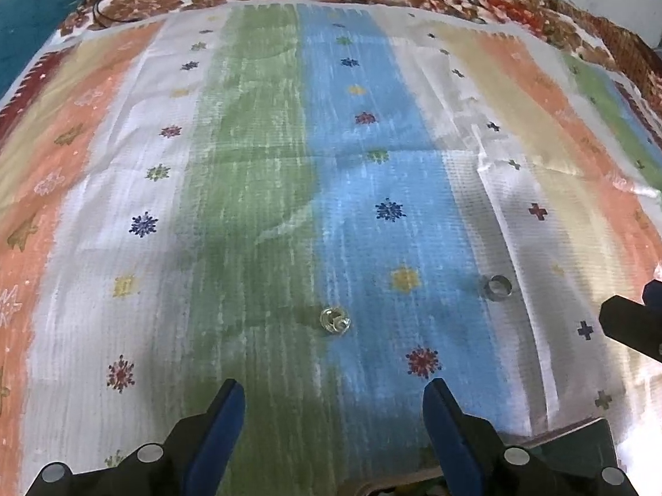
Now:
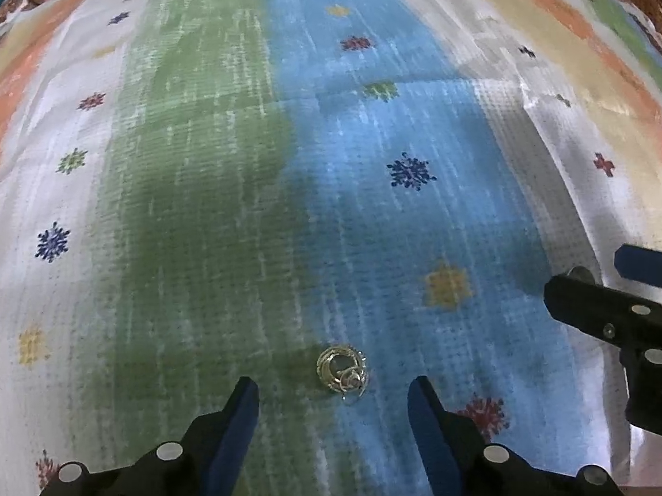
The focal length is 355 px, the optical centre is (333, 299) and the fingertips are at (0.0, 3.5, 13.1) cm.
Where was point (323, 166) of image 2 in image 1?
[335, 202]
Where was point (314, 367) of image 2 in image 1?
[318, 317]
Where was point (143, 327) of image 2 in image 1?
[211, 284]
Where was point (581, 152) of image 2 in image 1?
[519, 202]
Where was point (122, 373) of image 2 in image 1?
[194, 308]
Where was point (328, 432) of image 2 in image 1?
[323, 354]
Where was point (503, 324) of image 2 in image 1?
[441, 305]
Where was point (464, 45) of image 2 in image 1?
[443, 123]
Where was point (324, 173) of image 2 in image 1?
[336, 206]
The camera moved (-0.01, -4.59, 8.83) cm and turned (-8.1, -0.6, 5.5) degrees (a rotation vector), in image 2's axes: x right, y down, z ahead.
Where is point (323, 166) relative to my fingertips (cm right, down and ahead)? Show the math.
In image 1: (335, 202)
Lens distortion: too large to triangulate
Estimated depth: about 15.9 cm
Right of the camera: about -0.4 cm
Down from the camera: about -6.3 cm
Offset = (right, down, depth) - fingertips = (-0.4, -6.3, 15.9) - (0.0, 3.5, 13.1) = (-0.4, -9.8, 2.8) cm
Between the fingers? no
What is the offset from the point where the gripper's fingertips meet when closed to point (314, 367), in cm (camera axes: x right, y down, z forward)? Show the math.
In image 1: (318, 317)
Lens distortion: small
With the camera's turn undone = (318, 317) rotated by (8.1, 0.6, -5.5) degrees = (321, 268)
Disparity in y = 268 - 367 = -99 px
Pixels from centre = 268 - 299 = -31 px
Depth = (focal length * move down - pixels from centre * move ahead) / disparity = (355 * (-4.59) - (-31) * 8.83) / (-99) = (-1629.45 - (-273.73)) / (-99) = -1355.72 / (-99) = 13.7 cm
Right of the camera = (x - centre x) * depth / focal length = (314 - 333) * 13.7 / 355 = -0.7 cm
Down from the camera = (y - centre y) * depth / focal length = (367 - 299) * 13.7 / 355 = 2.6 cm
Offset = (right, down, depth) - fingertips = (-0.7, 2.6, 13.7) - (0.0, 3.5, 13.1) = (-0.7, -0.9, 0.6) cm
Between the fingers? maybe
